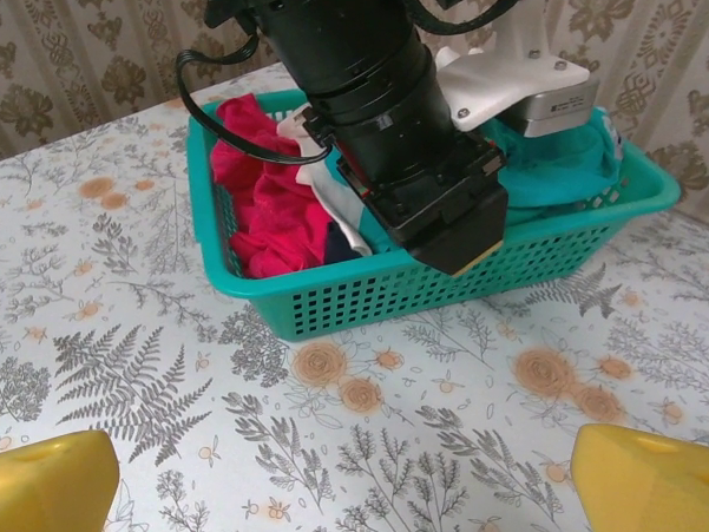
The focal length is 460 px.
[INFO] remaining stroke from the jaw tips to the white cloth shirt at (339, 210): 9.2 inches
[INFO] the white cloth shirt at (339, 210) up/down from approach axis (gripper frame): 0.9 inches down
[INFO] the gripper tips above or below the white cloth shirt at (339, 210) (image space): below
